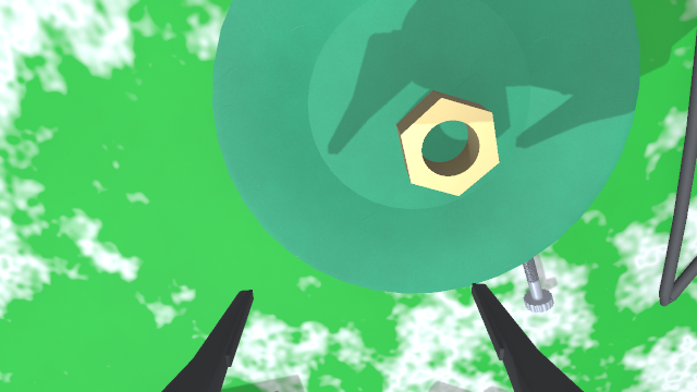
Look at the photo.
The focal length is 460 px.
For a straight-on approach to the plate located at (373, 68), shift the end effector 5 millimeters right and 70 millimeters up.
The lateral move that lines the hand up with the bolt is 92 millimeters right.
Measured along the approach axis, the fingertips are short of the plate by 68 millimeters.
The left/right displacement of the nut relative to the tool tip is 46 millimeters right.
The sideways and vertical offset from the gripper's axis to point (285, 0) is 30 millimeters left and 97 millimeters up.
